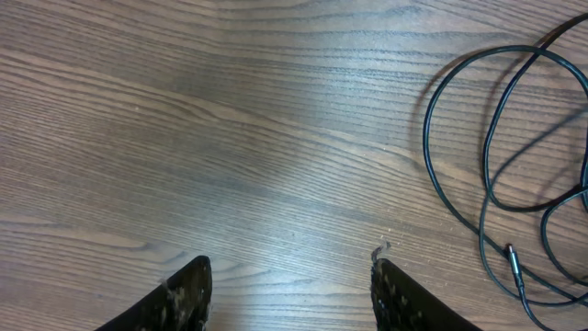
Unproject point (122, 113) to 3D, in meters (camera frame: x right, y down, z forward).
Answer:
(-0.158, -0.048, 0.271)

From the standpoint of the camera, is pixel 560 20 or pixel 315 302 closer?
pixel 560 20

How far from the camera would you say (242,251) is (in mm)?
316

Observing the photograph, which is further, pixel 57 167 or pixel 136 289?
pixel 136 289

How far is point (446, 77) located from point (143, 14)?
0.868 ft

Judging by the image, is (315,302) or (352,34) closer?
(352,34)

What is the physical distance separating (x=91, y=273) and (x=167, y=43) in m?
0.26

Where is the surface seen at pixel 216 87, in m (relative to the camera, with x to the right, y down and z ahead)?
(-0.070, -0.070, 0.265)

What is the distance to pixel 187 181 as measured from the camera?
29.2cm

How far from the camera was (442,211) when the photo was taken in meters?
0.30

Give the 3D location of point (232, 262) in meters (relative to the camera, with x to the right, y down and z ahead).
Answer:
(-0.067, 0.103, 0.320)

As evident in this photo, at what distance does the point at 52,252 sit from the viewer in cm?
31.5

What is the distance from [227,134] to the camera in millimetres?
278

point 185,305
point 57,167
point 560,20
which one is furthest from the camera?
point 57,167

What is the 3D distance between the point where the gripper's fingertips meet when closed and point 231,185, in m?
0.21

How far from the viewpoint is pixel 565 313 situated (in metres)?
0.34

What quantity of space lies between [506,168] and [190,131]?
30.7cm

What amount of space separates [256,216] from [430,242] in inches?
7.28

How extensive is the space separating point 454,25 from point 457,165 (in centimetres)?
12.6

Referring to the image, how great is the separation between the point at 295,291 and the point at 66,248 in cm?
24.9

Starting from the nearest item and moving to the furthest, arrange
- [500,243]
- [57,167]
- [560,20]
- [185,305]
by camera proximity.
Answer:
[185,305] → [560,20] → [57,167] → [500,243]

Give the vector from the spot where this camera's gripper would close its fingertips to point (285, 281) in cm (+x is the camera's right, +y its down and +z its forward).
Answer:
(-1.0, 9.3, 23.3)

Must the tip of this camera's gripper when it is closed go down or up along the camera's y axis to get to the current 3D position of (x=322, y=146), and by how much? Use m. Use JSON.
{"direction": "up", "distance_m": 0.052}

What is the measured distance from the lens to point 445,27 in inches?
9.90

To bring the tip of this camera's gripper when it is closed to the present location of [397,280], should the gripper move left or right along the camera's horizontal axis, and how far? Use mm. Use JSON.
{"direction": "right", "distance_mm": 27}

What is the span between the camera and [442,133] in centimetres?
27.9

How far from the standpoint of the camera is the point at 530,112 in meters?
0.27
